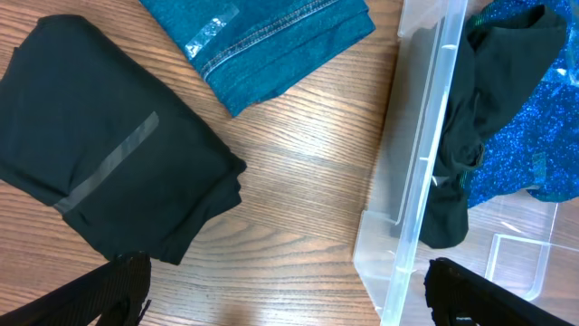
For point (308, 208) and point (169, 160), whose distance to the camera is larger?
[1] point (308, 208)
[2] point (169, 160)
[1] point (308, 208)

For point (0, 164) and point (102, 15), whose distance to the camera is larger?
[1] point (0, 164)
[2] point (102, 15)
[2] point (102, 15)

Find the distance between point (42, 236) and the camera.
[1] 58 cm
[2] 108 cm
[3] 203 cm
[4] 31 cm
[4] 31 cm

Depth to point (312, 102), please.
[1] 33 cm
[2] 17 cm
[3] 9 cm
[4] 64 cm
[1] 33 cm

Checking: how far is point (221, 276) from my camera right now?
[1] 33 cm
[2] 143 cm
[3] 16 cm
[4] 69 cm
[1] 33 cm

Say how far point (42, 236) is from point (312, 102).
[1] 113 cm
[2] 49 cm
[3] 32 cm
[4] 74 cm
[3] 32 cm

